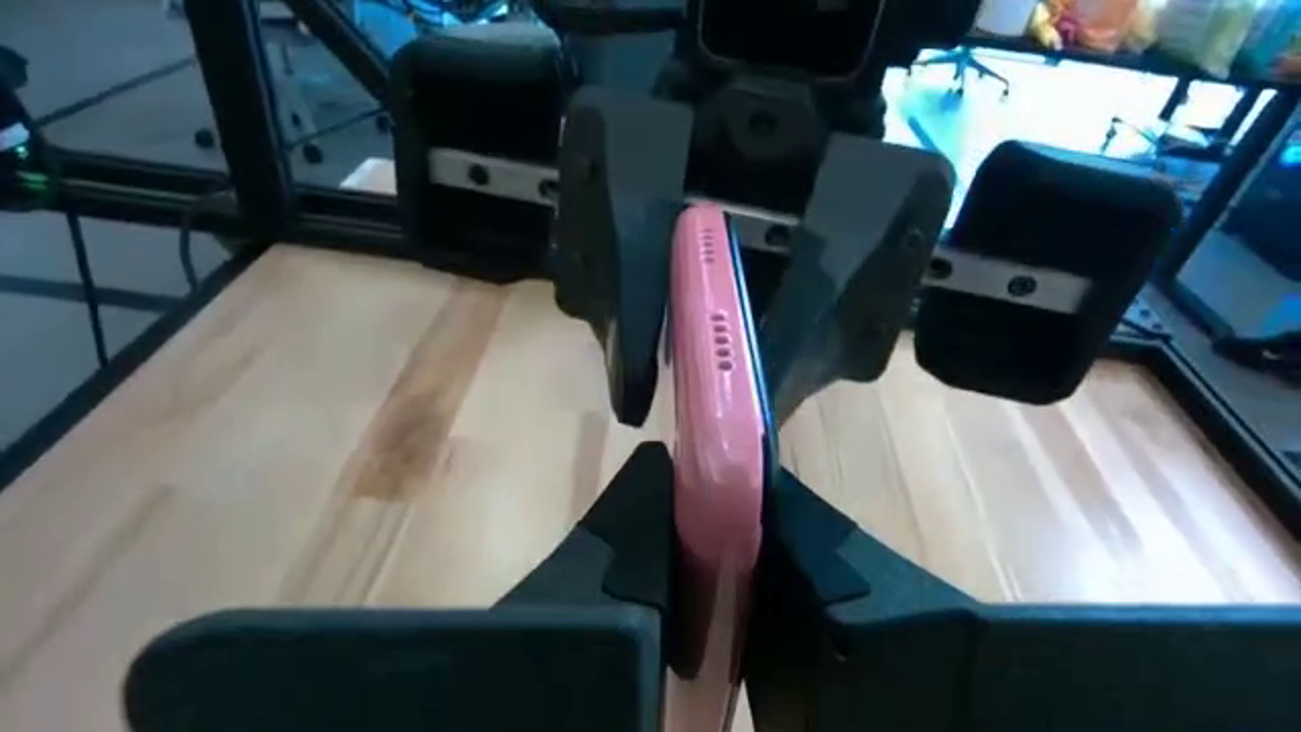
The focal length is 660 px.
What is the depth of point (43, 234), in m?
0.523
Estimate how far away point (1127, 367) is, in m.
0.544
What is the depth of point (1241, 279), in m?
2.428
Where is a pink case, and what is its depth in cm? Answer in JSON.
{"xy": [716, 387], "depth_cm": 8.4}
